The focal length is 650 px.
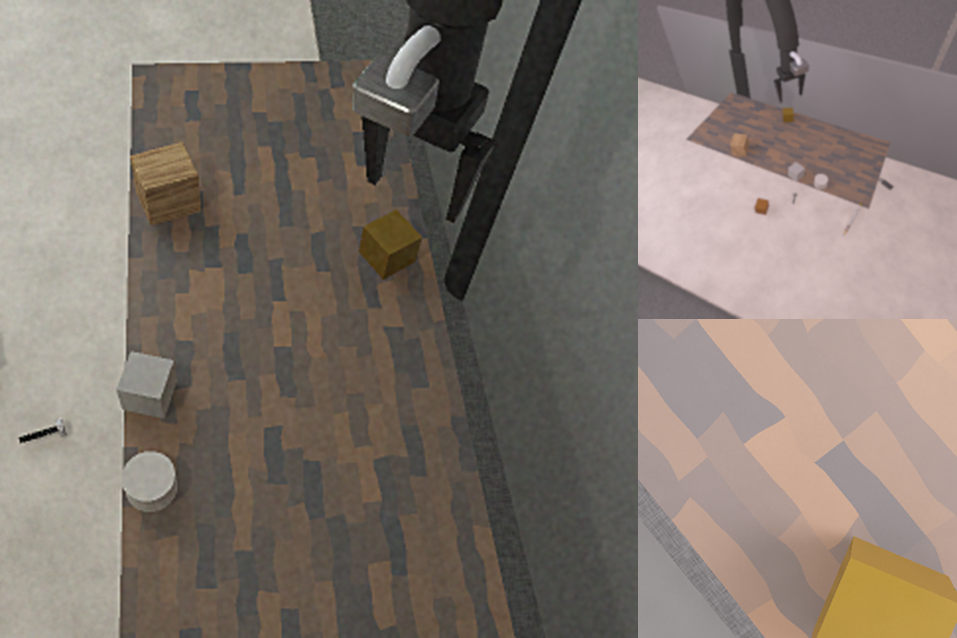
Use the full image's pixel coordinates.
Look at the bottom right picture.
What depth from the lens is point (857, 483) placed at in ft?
0.783

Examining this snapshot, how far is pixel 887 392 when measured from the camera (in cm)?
23.4

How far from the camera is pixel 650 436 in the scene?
0.805 ft

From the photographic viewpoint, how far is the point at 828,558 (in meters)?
0.242

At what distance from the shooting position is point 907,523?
0.238 meters

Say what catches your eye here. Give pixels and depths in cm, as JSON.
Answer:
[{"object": "cube", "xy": [883, 624], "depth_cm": 20.3}]

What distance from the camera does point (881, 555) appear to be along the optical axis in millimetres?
225
